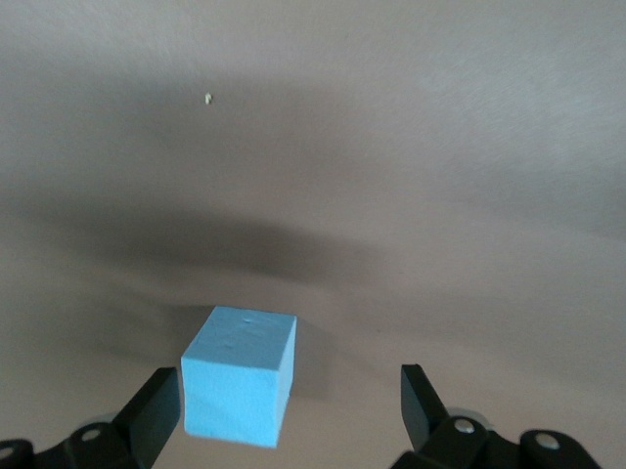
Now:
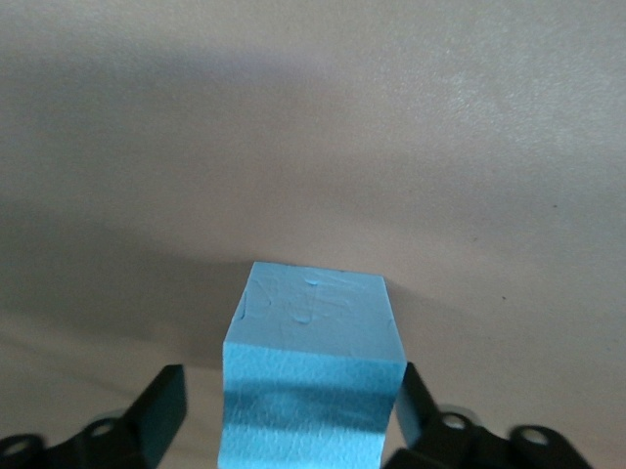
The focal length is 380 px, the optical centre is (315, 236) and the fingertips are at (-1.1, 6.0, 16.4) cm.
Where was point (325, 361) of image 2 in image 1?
[236, 371]
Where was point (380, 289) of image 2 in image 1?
[289, 325]
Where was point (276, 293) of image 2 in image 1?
[221, 328]
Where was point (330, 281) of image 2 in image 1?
[258, 320]
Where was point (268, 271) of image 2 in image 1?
[222, 313]
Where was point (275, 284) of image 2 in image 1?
[223, 322]
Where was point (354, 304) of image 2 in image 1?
[267, 335]
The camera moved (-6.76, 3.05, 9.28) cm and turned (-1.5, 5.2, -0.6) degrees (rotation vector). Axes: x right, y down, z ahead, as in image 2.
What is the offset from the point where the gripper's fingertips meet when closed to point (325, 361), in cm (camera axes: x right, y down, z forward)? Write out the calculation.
In image 1: (236, 371)
Lens distortion: small
With the camera's turn undone = (236, 371) rotated by (1.5, -5.2, 0.6) degrees = (199, 362)
Disparity in x = 199 - 325 = -126 px
Pixels from centre = 199 - 315 = -116 px
Depth = (focal length × move right - pixels from centre × move ahead) / disparity = (380 × (-6.76) - (-116) × 9.28) / (-126) = (-2568.8 - (-1076.48)) / (-126) = -1492.32 / (-126) = 11.8 cm
Right of the camera = (x - centre x) × depth / focal length = (325 - 315) × 11.8 / 380 = 0.3 cm
Down from the camera = (y - centre y) × depth / focal length = (361 - 236) × 11.8 / 380 = 3.9 cm
Offset = (right, down, depth) - fingertips = (0.3, 3.9, 11.8) - (-1.1, 6.0, 16.4) = (1.4, -2.1, -4.6) cm
Would the fingertips close on that exact spot? no
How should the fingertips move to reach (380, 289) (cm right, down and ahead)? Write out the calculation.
In image 1: (289, 325)
Lens distortion: small
With the camera's turn undone = (289, 325) rotated by (1.5, -5.2, 0.6) degrees = (253, 315)
Disparity in x = 253 - 380 = -127 px
Pixels from centre = 253 - 315 = -62 px
Depth = (focal length × move right - pixels from centre × move ahead) / disparity = (380 × (-6.76) - (-62) × 9.28) / (-127) = (-2568.8 - (-575.36)) / (-127) = -1993.44 / (-127) = 15.7 cm
Right of the camera = (x - centre x) × depth / focal length = (380 - 315) × 15.7 / 380 = 2.7 cm
Down from the camera = (y - centre y) × depth / focal length = (289 - 236) × 15.7 / 380 = 2.2 cm
Offset = (right, down, depth) - fingertips = (2.7, 2.2, 15.7) - (-1.1, 6.0, 16.4) = (3.8, -3.8, -0.7) cm
Would the fingertips close on that exact spot? no
